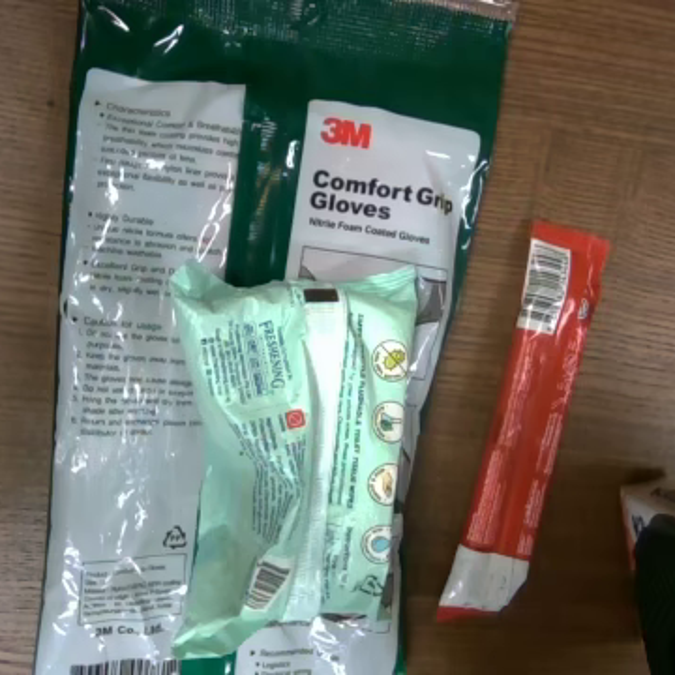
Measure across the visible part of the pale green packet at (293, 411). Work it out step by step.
Actual span ≈ 10.8 cm
Edge pixels: (293, 282), (293, 619)
Span in the image = 619 − 282 = 337 px
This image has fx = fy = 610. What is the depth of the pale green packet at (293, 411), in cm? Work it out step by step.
Distance = focal length × actual span ÷ span in the image = 610 × 10.8 ÷ 337 = 19.5 cm
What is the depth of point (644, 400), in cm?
24.0
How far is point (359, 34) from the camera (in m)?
0.198
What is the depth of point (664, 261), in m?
0.233
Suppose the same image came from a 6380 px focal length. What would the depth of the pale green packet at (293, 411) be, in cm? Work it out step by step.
Distance = focal length × actual span ÷ span in the image = 6380 × 10.8 ÷ 337 = 204.5 cm
